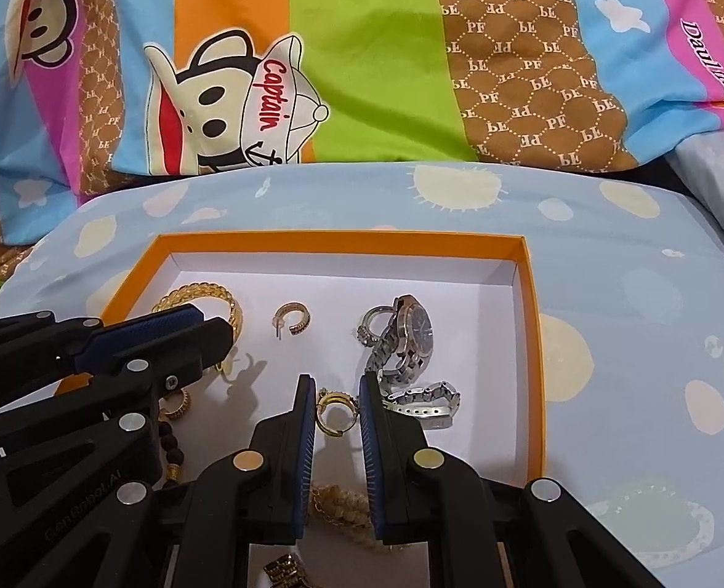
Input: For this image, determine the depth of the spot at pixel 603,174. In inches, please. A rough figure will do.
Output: 10
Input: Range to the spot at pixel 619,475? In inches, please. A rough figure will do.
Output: 4
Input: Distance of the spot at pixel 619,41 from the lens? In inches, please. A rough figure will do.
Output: 10
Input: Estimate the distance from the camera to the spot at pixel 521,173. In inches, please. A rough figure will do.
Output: 10
